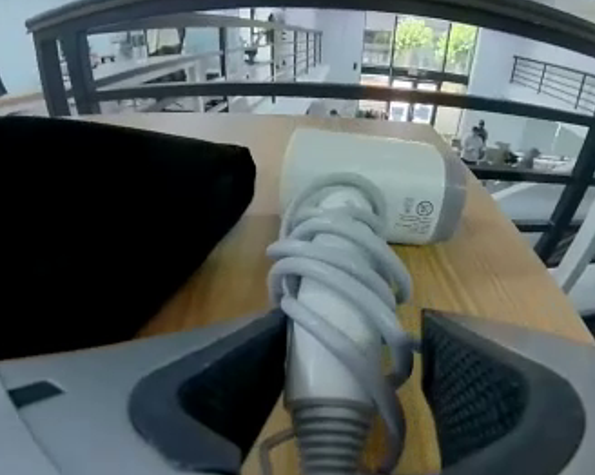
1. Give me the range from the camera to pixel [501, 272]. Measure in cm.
16.2 centimetres
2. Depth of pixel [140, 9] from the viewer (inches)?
17.1 inches
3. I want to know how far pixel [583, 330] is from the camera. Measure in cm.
11.7 centimetres
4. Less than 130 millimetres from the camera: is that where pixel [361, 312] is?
yes
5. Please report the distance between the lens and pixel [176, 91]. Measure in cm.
56.8 centimetres
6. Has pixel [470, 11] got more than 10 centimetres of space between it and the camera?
yes
